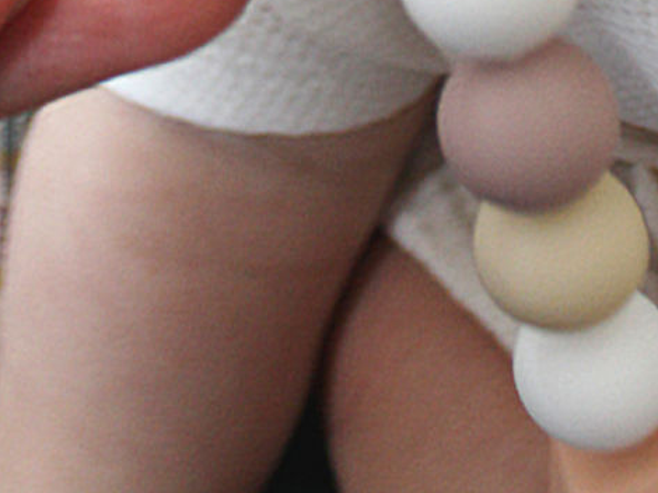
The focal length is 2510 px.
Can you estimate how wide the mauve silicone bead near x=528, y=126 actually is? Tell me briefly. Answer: I'd estimate 0.5 in.
